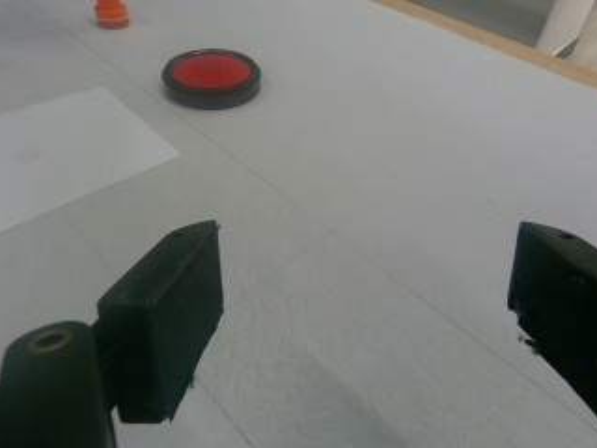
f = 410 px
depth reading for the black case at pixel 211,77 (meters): 0.291
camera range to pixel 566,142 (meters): 0.272
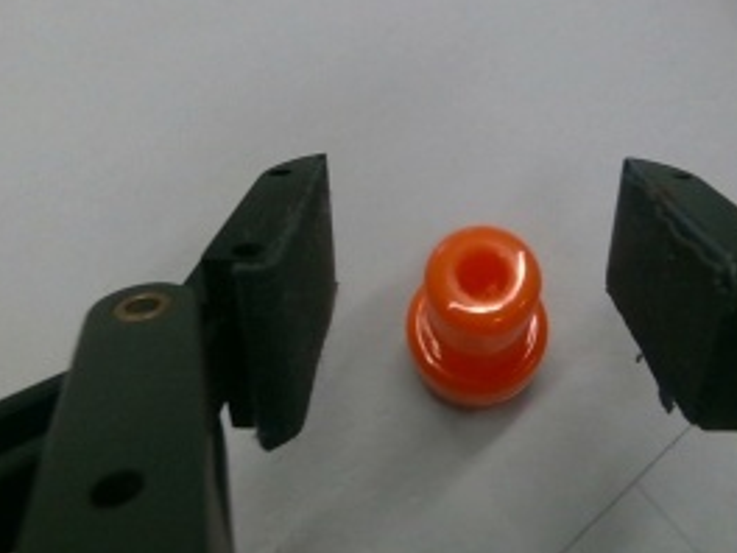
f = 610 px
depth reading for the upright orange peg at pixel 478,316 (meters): 0.088
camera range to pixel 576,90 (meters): 0.142
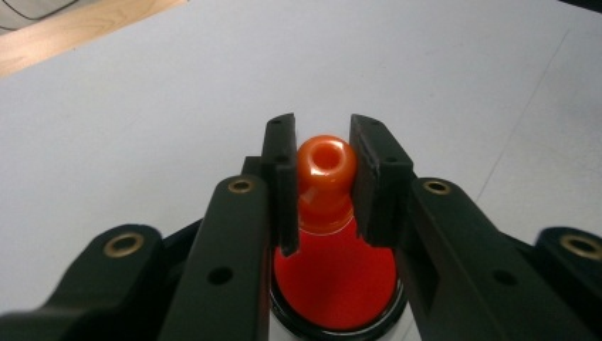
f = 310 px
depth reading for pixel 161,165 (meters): 0.177
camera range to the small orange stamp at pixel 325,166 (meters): 0.096
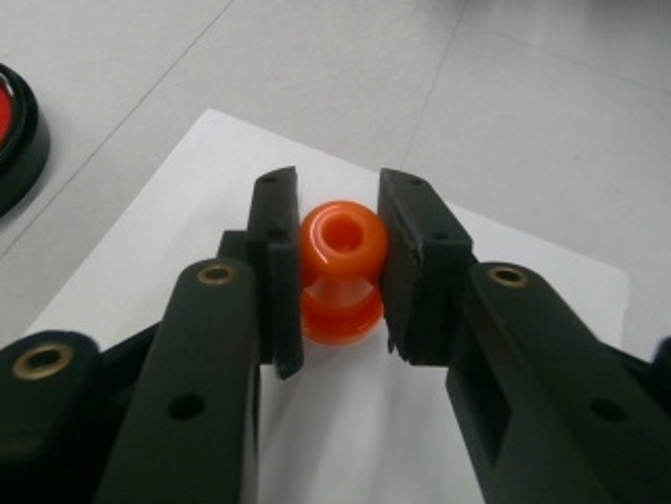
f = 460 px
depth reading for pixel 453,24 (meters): 0.205
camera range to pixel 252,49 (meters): 0.176
